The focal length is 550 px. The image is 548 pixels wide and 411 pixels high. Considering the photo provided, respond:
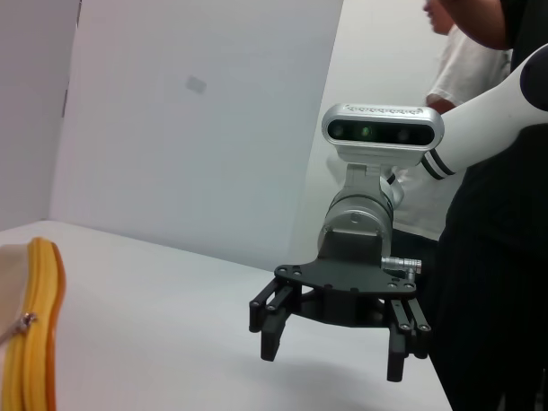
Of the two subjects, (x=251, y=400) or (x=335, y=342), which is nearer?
(x=251, y=400)

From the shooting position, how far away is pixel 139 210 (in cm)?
89.8

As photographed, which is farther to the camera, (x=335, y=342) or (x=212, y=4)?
(x=212, y=4)

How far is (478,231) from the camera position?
881 millimetres

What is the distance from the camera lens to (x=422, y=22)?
5.145ft

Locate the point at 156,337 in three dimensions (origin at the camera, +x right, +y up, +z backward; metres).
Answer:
(-0.115, -0.130, -0.537)

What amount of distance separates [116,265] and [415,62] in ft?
3.793

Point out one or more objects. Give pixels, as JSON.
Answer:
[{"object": "person", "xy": [474, 46]}]

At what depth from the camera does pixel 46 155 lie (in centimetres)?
85.9

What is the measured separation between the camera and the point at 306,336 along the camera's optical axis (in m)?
0.615

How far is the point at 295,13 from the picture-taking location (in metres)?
0.838

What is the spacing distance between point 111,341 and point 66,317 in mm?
67

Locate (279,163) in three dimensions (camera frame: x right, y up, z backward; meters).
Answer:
(0.009, 0.067, -0.871)

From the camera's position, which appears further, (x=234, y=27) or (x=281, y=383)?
(x=234, y=27)

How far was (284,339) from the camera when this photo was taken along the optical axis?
1.924 feet

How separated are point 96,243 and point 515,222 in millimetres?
626

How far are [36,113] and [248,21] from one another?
344 millimetres

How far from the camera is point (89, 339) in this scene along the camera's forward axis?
19.90 inches
